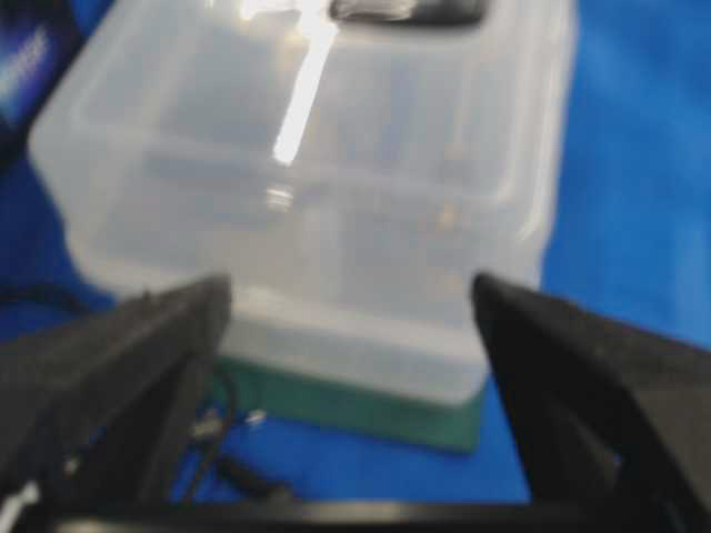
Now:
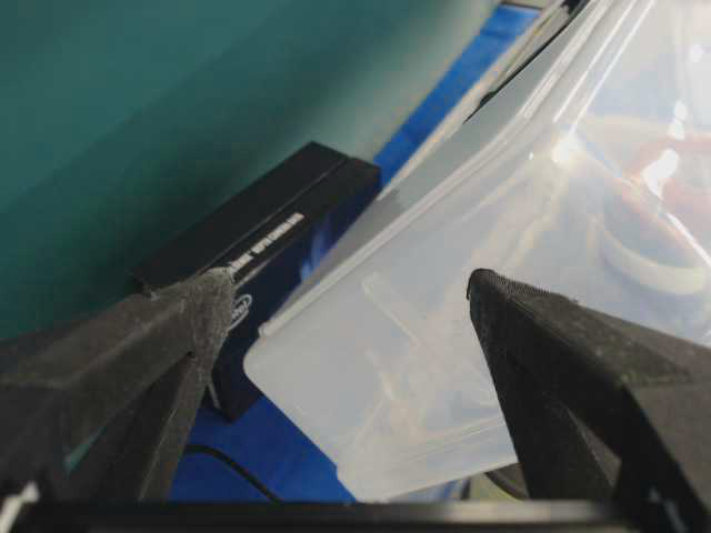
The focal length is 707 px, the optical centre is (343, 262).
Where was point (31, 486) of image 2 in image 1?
on the gripper
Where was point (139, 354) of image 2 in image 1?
on the gripper
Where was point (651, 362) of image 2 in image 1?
on the gripper
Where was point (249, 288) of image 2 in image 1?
out of view
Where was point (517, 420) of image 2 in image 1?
on the gripper
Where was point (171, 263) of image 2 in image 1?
out of view
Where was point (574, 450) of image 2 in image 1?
on the gripper
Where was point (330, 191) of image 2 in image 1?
out of view
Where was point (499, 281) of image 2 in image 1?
on the gripper
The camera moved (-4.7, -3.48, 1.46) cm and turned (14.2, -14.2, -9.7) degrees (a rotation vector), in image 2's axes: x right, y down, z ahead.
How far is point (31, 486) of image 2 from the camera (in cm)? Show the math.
In image 1: it moves with the camera, so can't triangulate
Estimated depth ≈ 8.7 cm
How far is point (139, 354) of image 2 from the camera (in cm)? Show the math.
In image 1: it moves with the camera, so can't triangulate
Estimated depth ≈ 11.2 cm
